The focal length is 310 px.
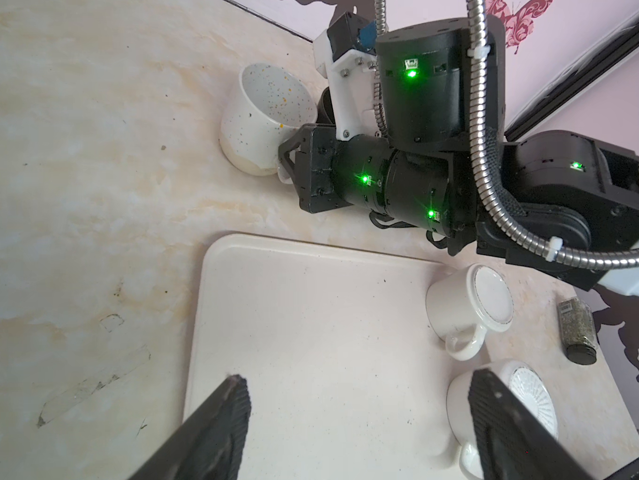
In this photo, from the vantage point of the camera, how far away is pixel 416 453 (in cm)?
34.2

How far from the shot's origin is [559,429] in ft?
1.47

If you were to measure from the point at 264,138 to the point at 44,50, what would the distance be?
243mm

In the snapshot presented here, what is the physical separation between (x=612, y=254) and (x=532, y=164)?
0.193 feet

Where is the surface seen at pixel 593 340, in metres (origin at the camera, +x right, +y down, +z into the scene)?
(0.486, 0.168, 0.514)

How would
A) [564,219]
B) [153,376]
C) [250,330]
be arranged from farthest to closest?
[250,330] → [153,376] → [564,219]

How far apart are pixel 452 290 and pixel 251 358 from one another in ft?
0.81

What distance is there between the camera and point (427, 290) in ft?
1.45

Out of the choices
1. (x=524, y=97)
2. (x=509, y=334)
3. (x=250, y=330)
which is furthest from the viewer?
(x=524, y=97)

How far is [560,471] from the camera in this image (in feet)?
0.20

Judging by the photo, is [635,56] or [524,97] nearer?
[635,56]

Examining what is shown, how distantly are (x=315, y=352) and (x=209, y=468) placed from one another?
0.26 metres

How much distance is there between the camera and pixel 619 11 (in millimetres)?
583

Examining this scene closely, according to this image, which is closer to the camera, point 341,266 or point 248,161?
point 248,161

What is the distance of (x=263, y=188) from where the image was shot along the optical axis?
39.5 cm

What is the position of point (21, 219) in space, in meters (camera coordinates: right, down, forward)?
(-0.237, -0.017, 0.284)

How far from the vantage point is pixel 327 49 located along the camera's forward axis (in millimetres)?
245

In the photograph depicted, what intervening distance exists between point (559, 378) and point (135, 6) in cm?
81.7

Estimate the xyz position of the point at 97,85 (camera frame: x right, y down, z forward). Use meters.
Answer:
(-0.235, -0.155, 0.356)

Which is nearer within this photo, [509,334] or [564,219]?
[564,219]

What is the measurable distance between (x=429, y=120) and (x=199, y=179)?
0.907ft

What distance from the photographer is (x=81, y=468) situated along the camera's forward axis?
9.61 inches

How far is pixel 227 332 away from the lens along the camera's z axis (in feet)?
1.02
